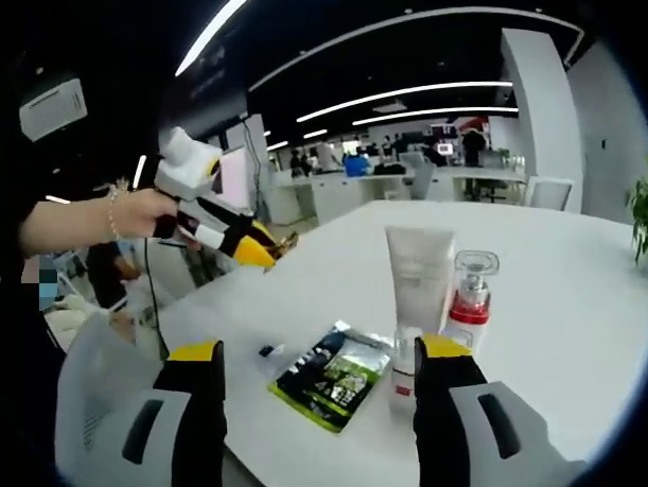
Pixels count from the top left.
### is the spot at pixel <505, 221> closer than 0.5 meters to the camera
nope

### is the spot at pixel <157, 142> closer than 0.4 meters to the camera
nope

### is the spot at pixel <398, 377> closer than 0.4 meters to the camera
yep

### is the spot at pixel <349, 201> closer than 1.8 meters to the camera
nope

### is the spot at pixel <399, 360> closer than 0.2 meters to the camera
yep

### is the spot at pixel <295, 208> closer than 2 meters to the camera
nope

